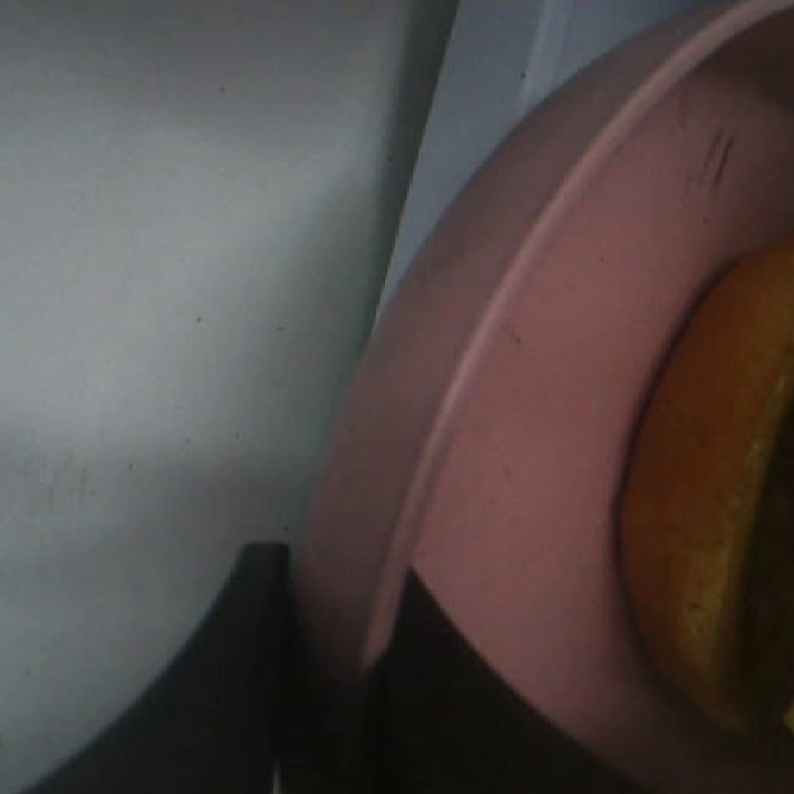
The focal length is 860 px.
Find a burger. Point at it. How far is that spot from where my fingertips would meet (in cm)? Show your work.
Where the fingertips would meet: pixel (317, 605), depth ≈ 12.0 cm
Burger: pixel (743, 504), depth ≈ 14.2 cm
Ahead = object depth - fingertip depth = 14.2 - 12.0 = 2.2 cm
Right of the fingertips ≈ 6.9 cm
Down from the fingertips ≈ -1.1 cm
Total distance = √(ahead² + right² + down²) = √(2.2² + 6.9² + (-1.1)²) = 7.3 cm
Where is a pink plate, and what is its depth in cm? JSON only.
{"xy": [708, 142], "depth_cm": 14.4}
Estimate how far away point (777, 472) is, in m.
0.142
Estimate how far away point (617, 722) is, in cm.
16.2
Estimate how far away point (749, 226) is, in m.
0.156
